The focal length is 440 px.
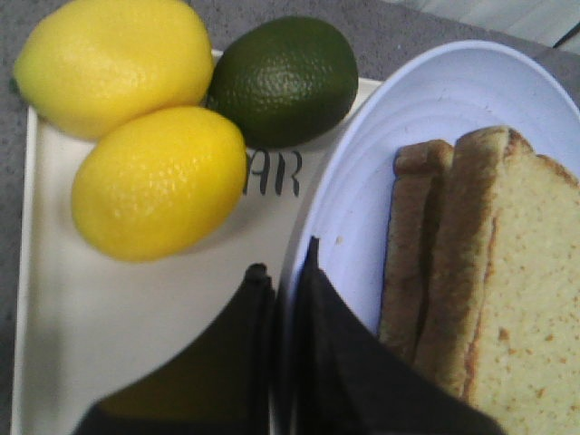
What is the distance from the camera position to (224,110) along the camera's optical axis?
232 millimetres

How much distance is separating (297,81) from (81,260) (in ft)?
0.439

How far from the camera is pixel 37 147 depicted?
0.202 m

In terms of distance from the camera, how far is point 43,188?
0.659ft

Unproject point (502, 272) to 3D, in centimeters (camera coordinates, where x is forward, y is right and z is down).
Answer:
(14.7, 6.9, 2.5)

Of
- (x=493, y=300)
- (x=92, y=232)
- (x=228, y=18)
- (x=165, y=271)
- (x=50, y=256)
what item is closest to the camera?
(x=493, y=300)

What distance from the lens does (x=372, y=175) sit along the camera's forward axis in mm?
184

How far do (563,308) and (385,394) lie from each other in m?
0.127

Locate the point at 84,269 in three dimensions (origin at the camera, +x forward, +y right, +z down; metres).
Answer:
(0.199, -0.092, 0.032)

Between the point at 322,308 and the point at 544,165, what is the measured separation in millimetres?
114

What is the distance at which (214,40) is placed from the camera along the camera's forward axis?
290mm

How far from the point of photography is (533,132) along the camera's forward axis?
0.213 meters

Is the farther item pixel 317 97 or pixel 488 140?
pixel 317 97

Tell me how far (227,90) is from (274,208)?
7.3 centimetres

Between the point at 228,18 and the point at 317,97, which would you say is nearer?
the point at 317,97

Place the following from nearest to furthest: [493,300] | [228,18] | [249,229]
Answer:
[493,300]
[249,229]
[228,18]

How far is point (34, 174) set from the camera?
19.5 centimetres

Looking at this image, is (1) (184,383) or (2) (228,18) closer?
(1) (184,383)

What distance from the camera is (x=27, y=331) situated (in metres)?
0.174

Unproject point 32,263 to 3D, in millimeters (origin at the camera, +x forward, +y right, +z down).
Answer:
(185, -106, 27)

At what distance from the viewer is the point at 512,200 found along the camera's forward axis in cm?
15.1

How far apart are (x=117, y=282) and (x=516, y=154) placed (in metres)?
0.173

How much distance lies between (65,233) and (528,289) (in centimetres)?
18.9
